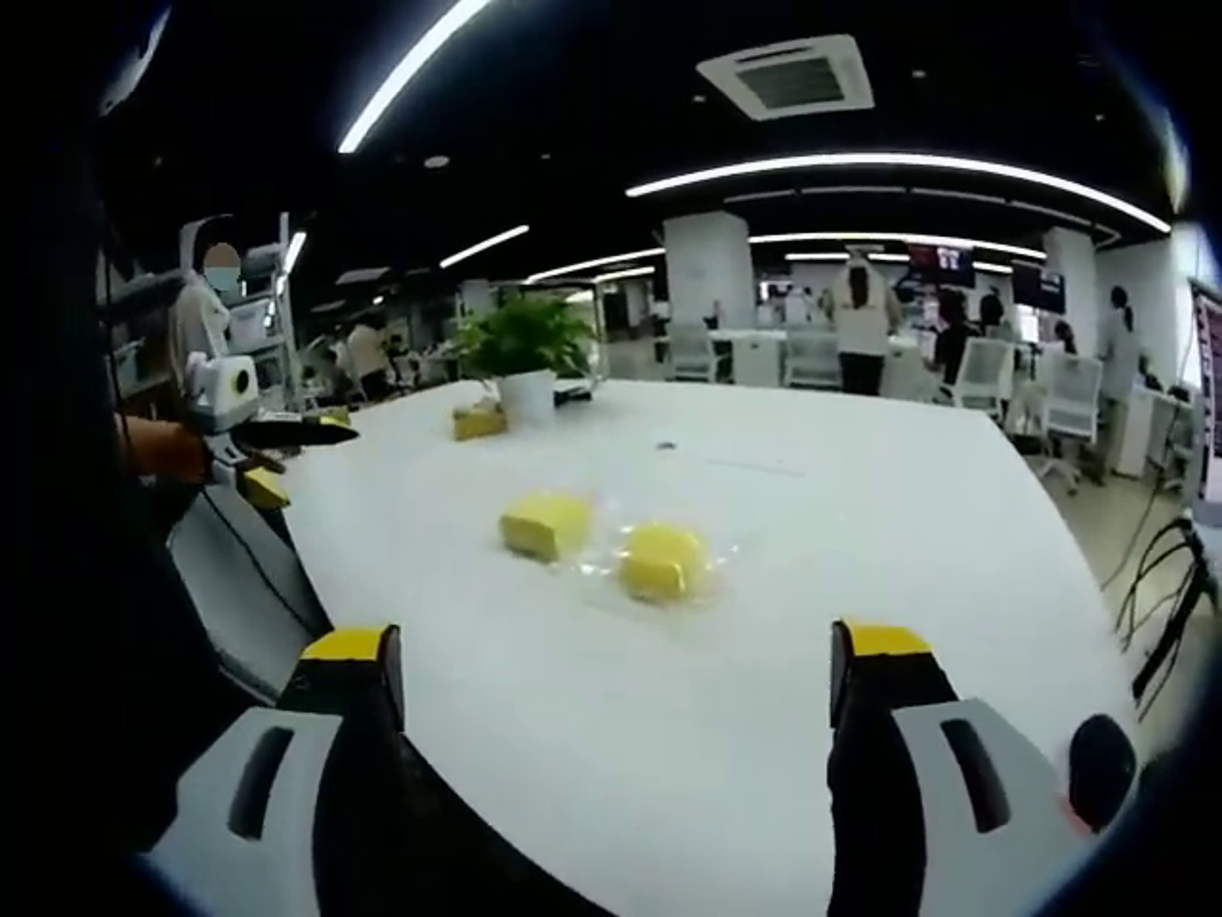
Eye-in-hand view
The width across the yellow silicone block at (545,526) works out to 9.9 centimeters.
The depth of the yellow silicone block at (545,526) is 41.2 centimeters.
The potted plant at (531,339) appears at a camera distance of 91.6 centimeters.
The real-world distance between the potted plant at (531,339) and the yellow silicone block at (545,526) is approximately 62.3 centimeters.
